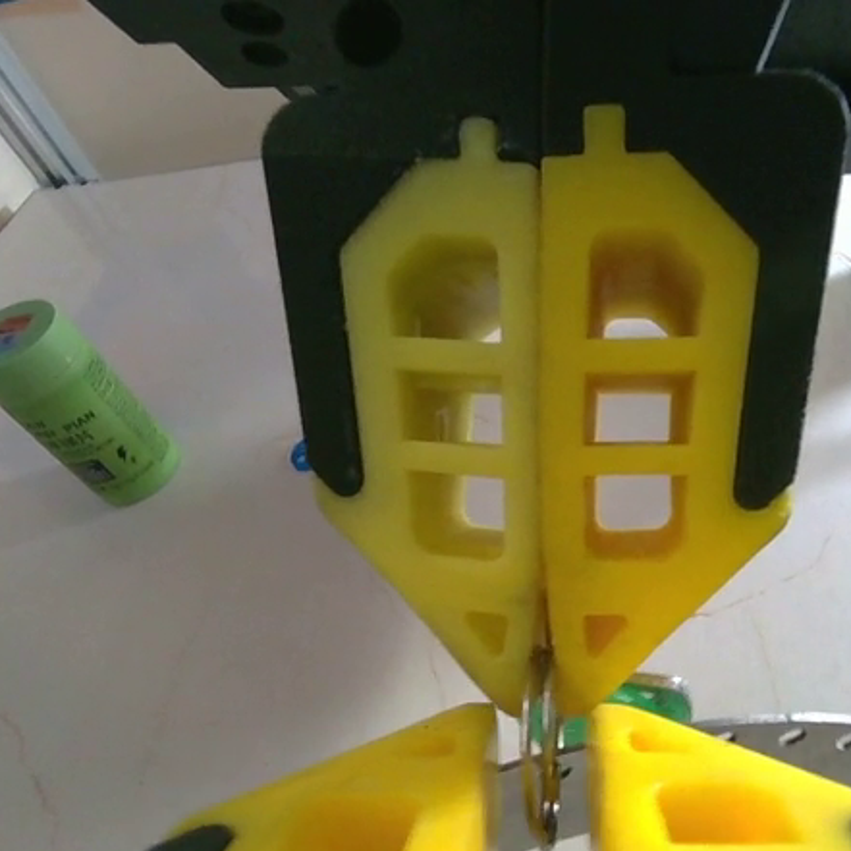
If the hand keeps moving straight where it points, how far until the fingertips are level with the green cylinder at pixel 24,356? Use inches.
That'd be 10.1in.
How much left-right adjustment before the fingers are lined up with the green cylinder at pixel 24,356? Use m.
Looks like 0.233m left.
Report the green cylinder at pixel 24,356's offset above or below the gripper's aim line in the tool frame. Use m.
You'd move 0.032m down.
